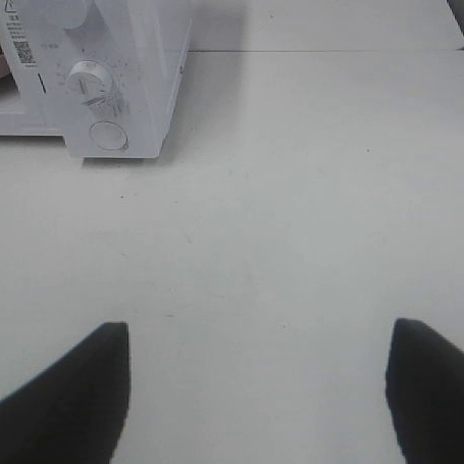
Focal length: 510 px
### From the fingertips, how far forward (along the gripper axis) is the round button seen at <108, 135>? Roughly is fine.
It's 0.41 m.

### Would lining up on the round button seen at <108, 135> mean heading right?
nope

